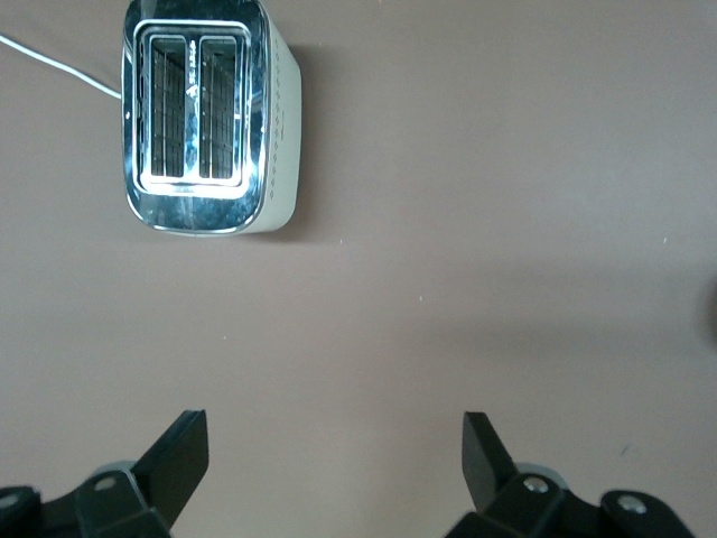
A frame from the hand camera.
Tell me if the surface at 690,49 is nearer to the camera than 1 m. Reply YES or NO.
YES
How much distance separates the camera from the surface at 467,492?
0.658 m
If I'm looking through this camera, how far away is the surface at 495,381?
0.633 m
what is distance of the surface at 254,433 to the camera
0.670 m
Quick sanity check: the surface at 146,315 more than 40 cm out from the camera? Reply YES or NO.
YES
